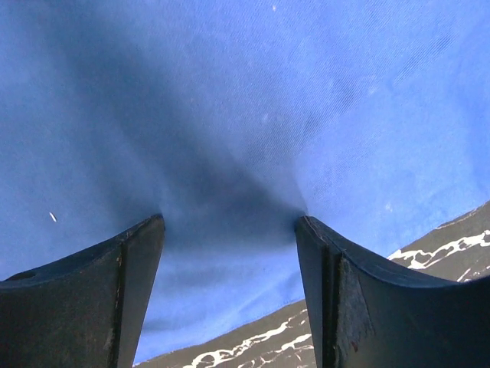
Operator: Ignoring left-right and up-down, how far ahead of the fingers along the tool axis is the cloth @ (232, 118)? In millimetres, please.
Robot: 15
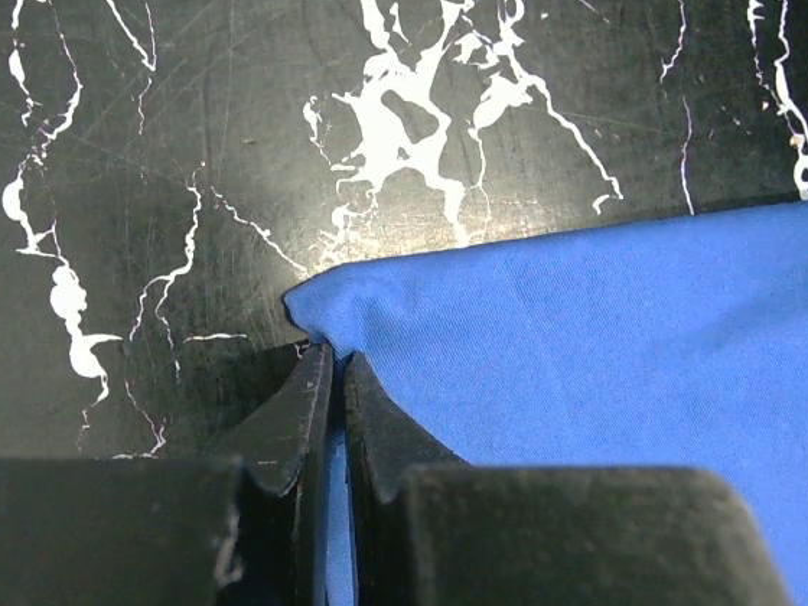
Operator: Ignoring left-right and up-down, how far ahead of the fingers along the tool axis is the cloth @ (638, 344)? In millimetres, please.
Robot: 12
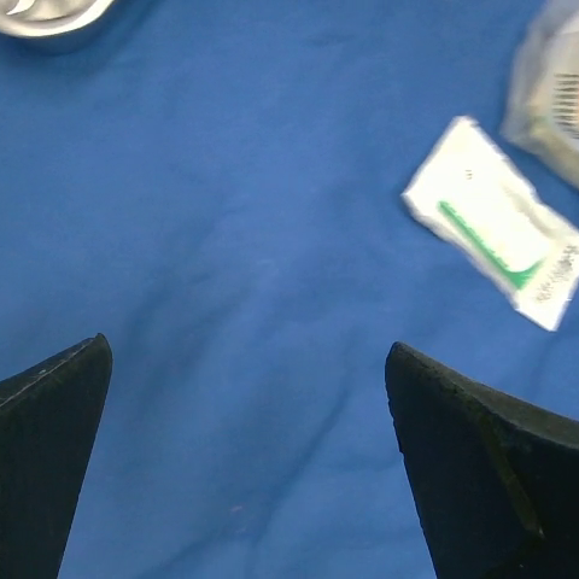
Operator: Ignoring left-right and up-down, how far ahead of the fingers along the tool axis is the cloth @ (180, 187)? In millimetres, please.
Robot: 97
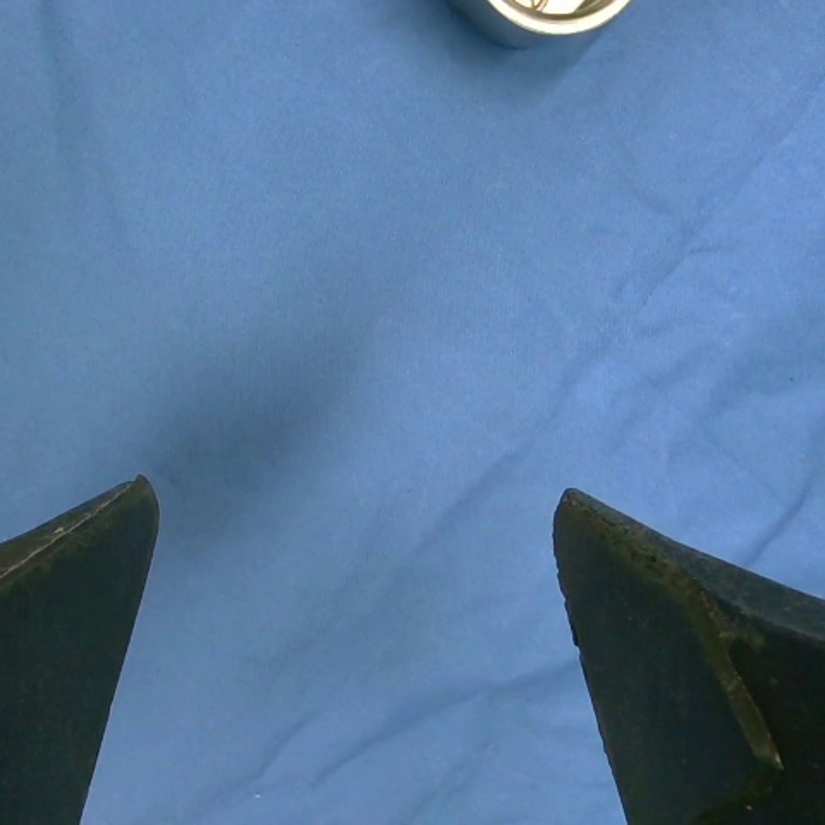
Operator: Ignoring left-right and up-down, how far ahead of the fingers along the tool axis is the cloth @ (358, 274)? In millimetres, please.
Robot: 121
